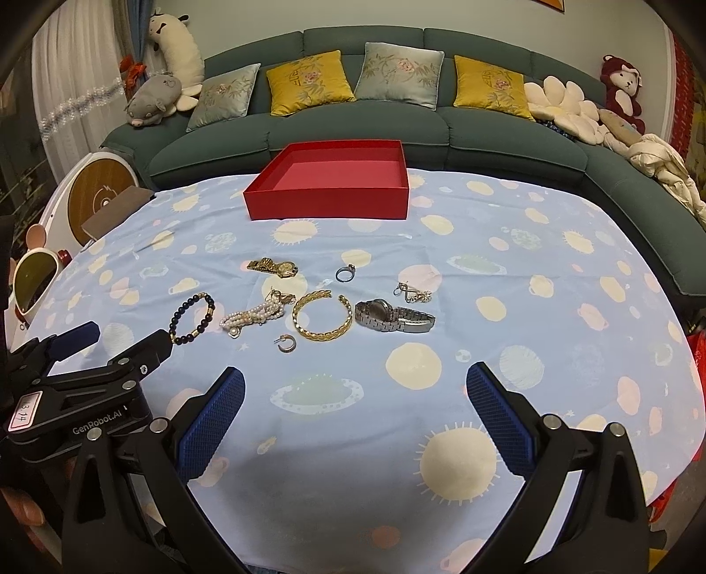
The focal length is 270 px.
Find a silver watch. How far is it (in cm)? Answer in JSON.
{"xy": [393, 319], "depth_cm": 24.3}
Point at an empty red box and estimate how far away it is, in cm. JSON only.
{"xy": [331, 179], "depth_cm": 47.6}
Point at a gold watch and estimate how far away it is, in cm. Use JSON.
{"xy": [274, 266], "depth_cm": 31.5}
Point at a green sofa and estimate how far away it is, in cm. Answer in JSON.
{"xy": [486, 128], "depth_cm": 83.7}
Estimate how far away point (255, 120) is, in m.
1.024
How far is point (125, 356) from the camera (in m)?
0.102
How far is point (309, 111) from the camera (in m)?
1.024
